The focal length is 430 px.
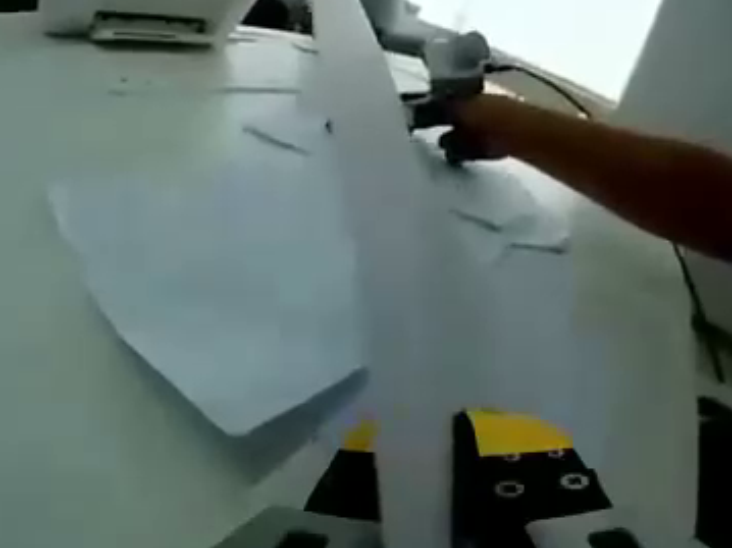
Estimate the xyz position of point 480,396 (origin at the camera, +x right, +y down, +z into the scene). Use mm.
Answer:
(54, 61, 200)

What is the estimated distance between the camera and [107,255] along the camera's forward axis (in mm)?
201

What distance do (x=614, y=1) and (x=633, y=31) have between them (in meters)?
0.218

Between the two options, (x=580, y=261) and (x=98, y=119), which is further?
(x=580, y=261)

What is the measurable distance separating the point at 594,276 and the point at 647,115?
7.229 ft

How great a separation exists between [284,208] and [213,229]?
0.063 m

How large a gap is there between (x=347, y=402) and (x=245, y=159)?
240 mm

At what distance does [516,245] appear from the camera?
14.32 inches

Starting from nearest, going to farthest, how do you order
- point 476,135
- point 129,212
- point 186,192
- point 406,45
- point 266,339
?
point 266,339 → point 129,212 → point 186,192 → point 476,135 → point 406,45

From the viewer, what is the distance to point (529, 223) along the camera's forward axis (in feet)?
1.373

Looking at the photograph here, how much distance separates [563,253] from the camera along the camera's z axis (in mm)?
381

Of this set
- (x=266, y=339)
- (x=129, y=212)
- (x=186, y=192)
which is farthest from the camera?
(x=186, y=192)

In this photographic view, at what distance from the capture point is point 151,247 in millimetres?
220

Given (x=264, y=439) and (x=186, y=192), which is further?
(x=186, y=192)

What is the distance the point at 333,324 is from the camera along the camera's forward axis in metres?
0.217

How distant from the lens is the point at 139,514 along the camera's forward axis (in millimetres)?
111

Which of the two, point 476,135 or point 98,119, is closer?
point 98,119

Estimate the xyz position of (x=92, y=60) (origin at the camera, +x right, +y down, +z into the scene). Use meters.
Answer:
(-0.378, -0.254, 0.432)

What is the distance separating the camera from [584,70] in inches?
79.71

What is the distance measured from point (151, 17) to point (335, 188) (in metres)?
0.607

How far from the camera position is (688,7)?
151.3 centimetres

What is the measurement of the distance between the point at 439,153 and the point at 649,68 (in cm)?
214.3

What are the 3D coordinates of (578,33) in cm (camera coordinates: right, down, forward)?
(118.9, -137.4, 197.0)
